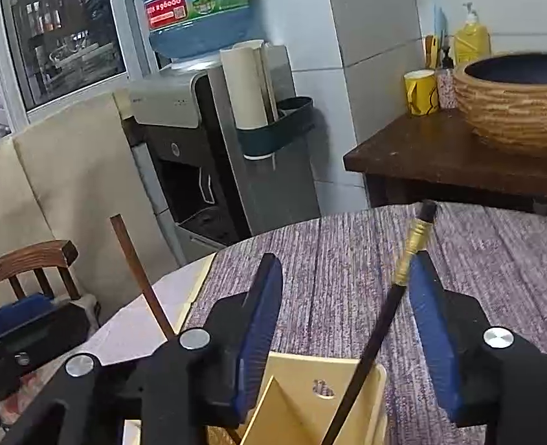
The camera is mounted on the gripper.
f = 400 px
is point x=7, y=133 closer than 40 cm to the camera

no

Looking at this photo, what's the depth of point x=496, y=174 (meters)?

Point x=496, y=174 sits about 0.608 m away.

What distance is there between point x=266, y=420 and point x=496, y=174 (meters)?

It's about 0.584 m.

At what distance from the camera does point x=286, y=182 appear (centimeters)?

98.1 cm from the camera.

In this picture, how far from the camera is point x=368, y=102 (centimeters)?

Looks like 89.2 cm.

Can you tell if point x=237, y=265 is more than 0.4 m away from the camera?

yes

